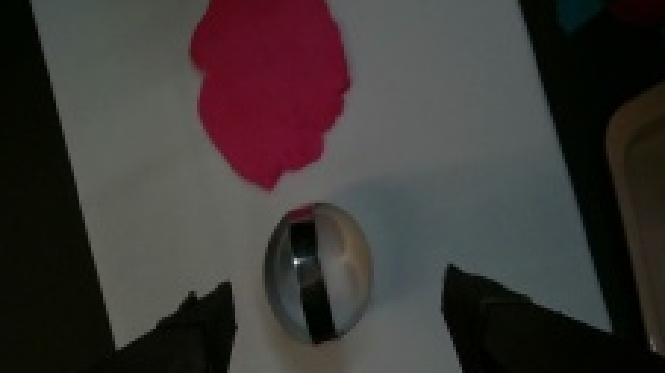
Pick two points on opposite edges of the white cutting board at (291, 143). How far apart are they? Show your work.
Actual span ≈ 26.2 cm
Edge pixels: (83, 201), (537, 75)
Span in pixels = √((537 − 83)² + (201 − 75)²) = 471 px
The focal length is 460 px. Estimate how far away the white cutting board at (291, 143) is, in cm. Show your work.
Depth = focal length × actual span / span in pixels = 460 × 26.2 / 471 = 25.6 cm
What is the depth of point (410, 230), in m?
0.255
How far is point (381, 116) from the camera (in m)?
0.258
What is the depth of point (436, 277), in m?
0.254
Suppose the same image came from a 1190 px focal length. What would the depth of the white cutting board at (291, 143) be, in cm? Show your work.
Depth = focal length × actual span / span in pixels = 1190 × 26.2 / 471 = 66.2 cm
